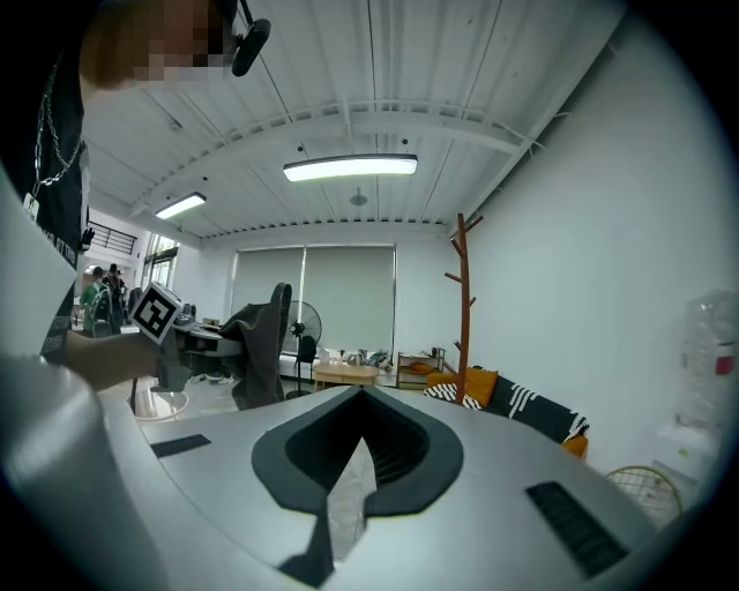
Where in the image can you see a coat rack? (464, 313)
